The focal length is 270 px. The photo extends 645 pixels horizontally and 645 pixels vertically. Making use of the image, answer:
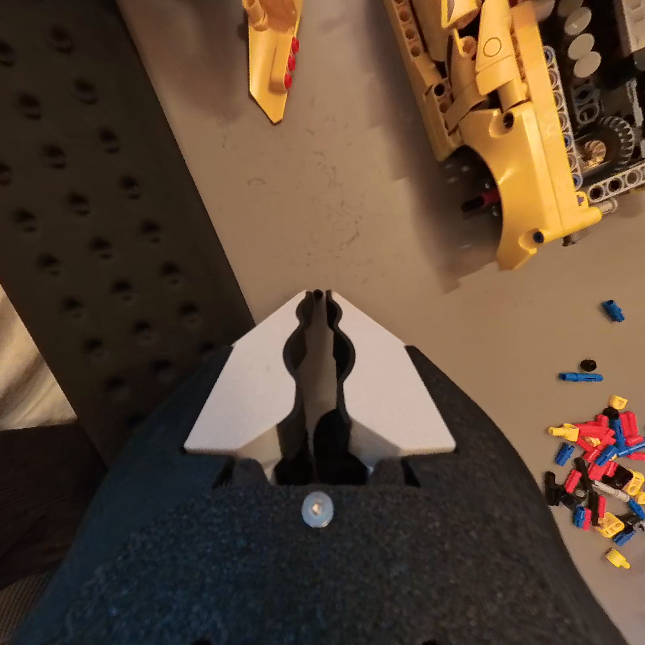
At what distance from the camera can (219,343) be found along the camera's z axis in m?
0.14

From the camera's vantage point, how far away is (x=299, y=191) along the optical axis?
0.15 meters

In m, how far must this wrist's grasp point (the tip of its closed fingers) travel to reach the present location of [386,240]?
0.05

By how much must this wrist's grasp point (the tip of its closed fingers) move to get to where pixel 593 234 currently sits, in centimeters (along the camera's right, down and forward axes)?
(16.0, -3.7, 0.6)

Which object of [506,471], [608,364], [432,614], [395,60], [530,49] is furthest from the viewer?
[608,364]

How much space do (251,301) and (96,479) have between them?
12.5 cm

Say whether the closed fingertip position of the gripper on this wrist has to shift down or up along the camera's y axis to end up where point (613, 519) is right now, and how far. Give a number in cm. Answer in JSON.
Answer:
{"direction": "down", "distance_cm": 14.9}

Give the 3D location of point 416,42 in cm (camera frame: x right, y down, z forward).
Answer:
(4.6, -13.8, 13.3)

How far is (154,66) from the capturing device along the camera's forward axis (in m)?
0.14

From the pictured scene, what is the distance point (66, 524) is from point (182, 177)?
0.18 metres

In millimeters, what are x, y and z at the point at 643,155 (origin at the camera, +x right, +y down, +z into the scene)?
(164, -85, 138)

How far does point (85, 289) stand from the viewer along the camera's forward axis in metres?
0.13

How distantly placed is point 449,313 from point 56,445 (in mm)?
228

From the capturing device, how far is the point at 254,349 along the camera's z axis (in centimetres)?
9.4

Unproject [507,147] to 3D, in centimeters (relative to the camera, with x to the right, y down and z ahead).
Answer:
(7.5, -7.1, 11.0)

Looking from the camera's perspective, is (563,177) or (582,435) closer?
(563,177)

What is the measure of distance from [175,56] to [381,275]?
0.509ft

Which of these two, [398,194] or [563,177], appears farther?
[398,194]

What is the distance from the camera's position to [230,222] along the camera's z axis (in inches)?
5.98

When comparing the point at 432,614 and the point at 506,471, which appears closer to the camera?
the point at 432,614

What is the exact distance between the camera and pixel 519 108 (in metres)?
0.10

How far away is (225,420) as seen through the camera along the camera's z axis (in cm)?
7.0

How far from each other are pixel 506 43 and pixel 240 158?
0.402 ft

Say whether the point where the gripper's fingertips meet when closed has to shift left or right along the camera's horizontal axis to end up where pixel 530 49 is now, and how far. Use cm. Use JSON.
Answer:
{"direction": "right", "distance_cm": 7.8}

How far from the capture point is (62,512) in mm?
129

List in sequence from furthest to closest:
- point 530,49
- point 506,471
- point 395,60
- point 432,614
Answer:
point 395,60 > point 530,49 > point 506,471 > point 432,614

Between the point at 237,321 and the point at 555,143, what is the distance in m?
0.16
